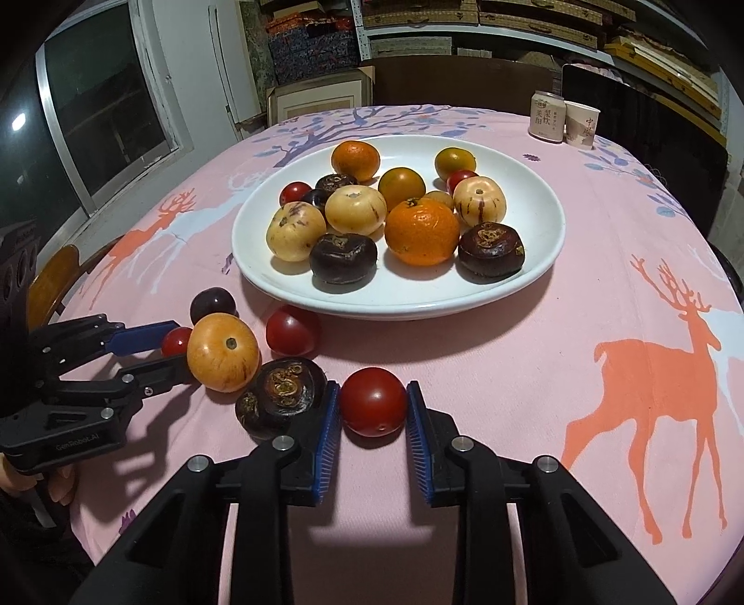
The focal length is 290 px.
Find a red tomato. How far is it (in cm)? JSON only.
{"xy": [372, 402], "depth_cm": 11.2}
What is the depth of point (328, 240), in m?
0.17
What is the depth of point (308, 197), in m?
0.21
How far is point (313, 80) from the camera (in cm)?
111.0
